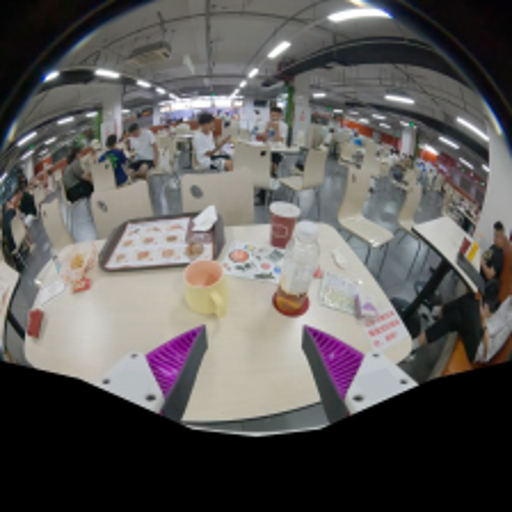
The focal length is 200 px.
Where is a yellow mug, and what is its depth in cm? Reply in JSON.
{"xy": [209, 291], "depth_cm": 37.5}
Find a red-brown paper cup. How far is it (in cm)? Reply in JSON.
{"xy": [284, 216], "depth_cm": 54.5}
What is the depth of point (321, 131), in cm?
574.4
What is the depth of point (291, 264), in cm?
35.7
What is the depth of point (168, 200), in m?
2.709
